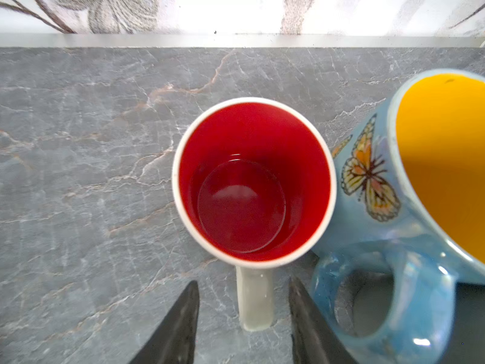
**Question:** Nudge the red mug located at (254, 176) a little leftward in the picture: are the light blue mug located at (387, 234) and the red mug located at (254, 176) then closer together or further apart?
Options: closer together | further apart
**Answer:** further apart

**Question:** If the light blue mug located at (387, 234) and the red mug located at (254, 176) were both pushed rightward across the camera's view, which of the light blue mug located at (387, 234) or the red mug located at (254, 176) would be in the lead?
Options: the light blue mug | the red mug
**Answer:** the light blue mug

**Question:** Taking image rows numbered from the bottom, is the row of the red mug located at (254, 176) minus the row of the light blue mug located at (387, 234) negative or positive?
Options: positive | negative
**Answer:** positive

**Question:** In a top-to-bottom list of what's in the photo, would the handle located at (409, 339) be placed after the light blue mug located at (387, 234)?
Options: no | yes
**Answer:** yes

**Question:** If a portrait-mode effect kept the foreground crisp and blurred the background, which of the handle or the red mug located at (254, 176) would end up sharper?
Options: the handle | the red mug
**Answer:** the handle

